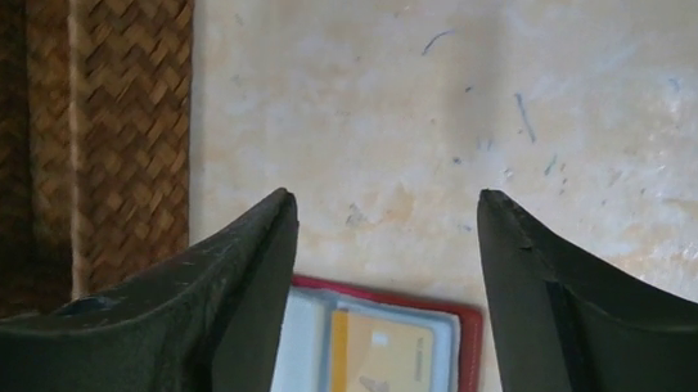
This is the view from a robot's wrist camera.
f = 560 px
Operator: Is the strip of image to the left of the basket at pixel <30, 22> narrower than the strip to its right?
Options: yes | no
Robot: yes
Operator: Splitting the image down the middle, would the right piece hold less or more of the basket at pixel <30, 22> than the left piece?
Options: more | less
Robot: less
